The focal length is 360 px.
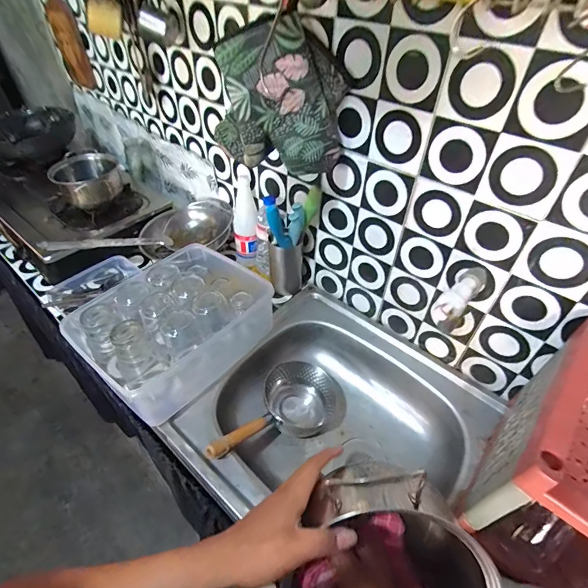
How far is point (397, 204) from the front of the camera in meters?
0.68

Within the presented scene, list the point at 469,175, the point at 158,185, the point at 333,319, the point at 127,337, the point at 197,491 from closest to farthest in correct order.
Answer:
the point at 469,175 → the point at 127,337 → the point at 197,491 → the point at 333,319 → the point at 158,185

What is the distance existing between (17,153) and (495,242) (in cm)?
136.2

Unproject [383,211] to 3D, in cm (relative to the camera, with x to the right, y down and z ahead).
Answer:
(17.5, -16.3, 70.1)

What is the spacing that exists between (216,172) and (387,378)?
0.73 meters

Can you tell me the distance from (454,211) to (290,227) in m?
0.36

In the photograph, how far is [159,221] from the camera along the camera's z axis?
1.07 metres

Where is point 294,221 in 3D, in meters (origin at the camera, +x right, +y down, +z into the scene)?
(0.002, -0.165, 0.816)

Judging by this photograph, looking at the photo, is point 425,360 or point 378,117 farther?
point 425,360

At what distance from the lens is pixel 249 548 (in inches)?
12.18

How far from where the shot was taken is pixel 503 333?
669 mm

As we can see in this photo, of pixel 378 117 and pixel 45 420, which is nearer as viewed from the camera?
pixel 378 117

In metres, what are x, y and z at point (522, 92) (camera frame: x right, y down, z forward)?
(0.294, -0.260, 0.460)

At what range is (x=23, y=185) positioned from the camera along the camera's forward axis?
116.8cm

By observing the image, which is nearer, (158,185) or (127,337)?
(127,337)

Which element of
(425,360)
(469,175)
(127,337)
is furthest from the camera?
(425,360)

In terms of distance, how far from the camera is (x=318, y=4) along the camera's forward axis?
589 mm

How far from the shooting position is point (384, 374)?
85.6 cm

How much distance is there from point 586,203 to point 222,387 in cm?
70.5

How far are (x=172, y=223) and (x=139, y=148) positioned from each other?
0.956 ft

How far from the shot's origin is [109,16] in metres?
0.82

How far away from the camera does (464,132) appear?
53.1 cm

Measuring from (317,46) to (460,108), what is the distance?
0.25 meters
